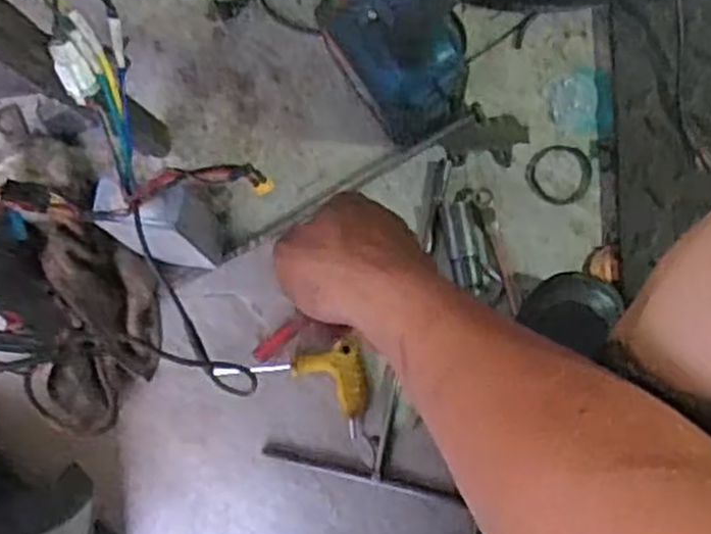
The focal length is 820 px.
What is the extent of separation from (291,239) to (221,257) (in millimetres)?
263

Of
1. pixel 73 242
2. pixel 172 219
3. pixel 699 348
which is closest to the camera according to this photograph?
pixel 699 348

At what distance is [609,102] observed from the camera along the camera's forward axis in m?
0.690

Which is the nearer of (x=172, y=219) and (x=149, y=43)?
(x=172, y=219)

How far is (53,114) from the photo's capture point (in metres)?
0.744

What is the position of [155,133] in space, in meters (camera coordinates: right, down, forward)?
(-0.164, -0.111, 0.709)

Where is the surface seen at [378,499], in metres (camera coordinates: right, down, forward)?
(0.020, 0.193, 0.670)

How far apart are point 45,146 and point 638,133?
0.496 meters

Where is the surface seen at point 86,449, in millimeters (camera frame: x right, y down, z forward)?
(-217, 150, 684)

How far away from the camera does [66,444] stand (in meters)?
0.686

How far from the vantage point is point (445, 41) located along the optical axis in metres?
0.584

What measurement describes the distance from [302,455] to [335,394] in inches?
2.31

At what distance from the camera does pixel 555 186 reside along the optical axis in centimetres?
68.9

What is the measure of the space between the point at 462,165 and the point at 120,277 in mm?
298

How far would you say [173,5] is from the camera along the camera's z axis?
0.734 metres

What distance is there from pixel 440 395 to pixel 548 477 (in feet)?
0.270

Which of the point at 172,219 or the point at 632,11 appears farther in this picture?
the point at 632,11

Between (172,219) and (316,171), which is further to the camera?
(316,171)

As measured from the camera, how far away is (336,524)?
0.675 meters

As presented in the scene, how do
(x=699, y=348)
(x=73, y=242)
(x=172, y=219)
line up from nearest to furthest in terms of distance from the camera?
1. (x=699, y=348)
2. (x=172, y=219)
3. (x=73, y=242)

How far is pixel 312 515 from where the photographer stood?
0.679 meters

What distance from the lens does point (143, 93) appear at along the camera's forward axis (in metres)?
0.726

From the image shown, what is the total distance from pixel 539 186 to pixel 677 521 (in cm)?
49.0
